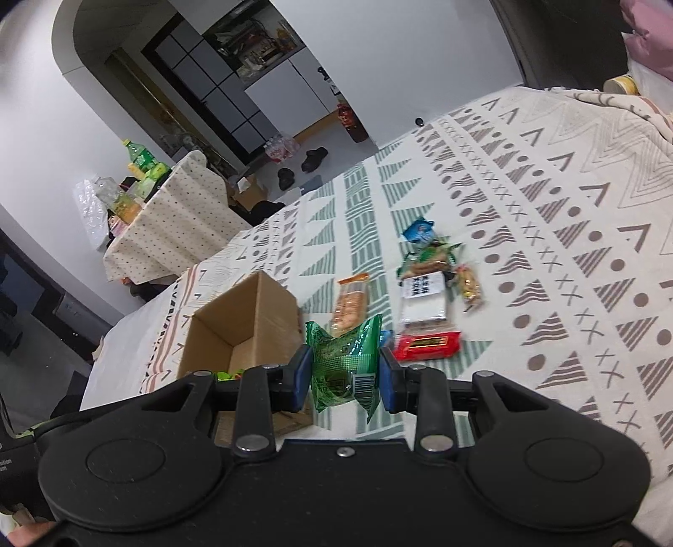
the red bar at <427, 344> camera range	293 mm
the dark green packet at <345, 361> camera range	129 mm
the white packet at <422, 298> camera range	329 mm
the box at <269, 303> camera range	387 mm
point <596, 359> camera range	193 mm
